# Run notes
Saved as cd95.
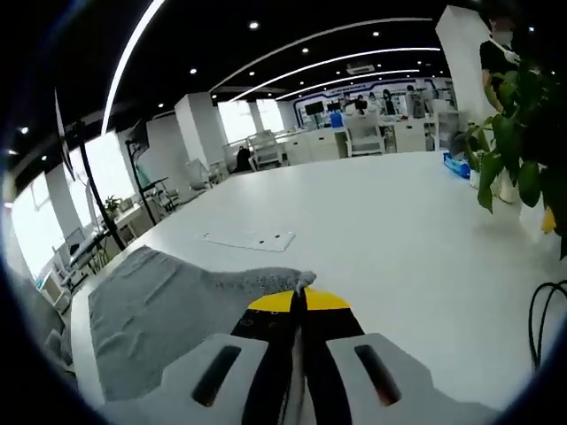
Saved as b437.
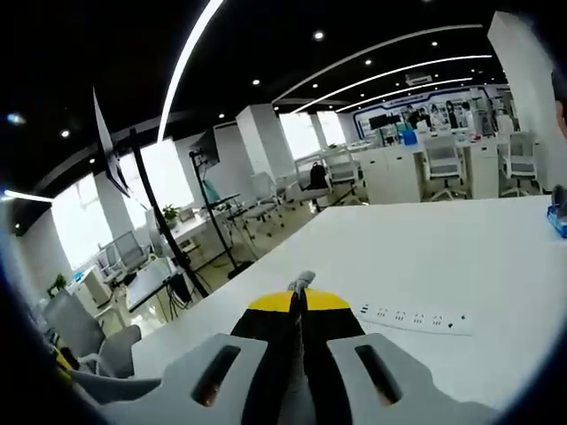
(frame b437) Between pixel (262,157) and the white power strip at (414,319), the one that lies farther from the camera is pixel (262,157).
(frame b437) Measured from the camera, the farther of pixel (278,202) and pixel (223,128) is pixel (223,128).
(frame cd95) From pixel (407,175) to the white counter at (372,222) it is 0.26 m.
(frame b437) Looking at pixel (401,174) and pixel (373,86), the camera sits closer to pixel (401,174).
